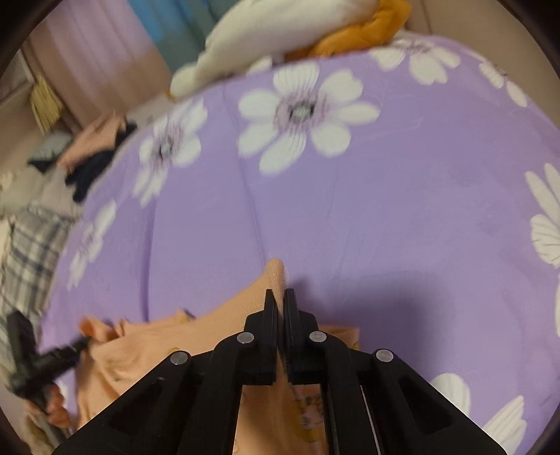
1. Can you tell how far the point at (253, 258) is from the camera?
Options: 5.4cm | 10.2cm | 19.2cm
19.2cm
2. Can you tell me whether the point at (289, 199) or the point at (199, 105) is closer to the camera?
Options: the point at (289, 199) | the point at (199, 105)
the point at (289, 199)
3. camera to the point at (189, 73) distance pls
Options: 23.6cm | 11.2cm | 105.6cm | 50.0cm
50.0cm
